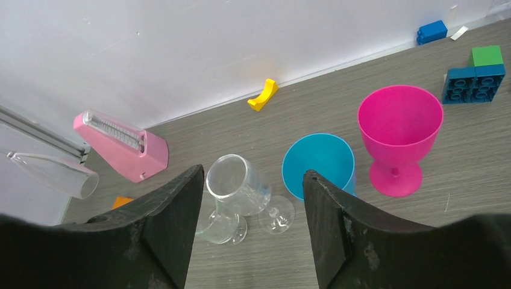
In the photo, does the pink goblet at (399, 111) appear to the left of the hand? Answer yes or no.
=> no
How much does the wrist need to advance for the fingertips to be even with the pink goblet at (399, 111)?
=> 15.5 centimeters
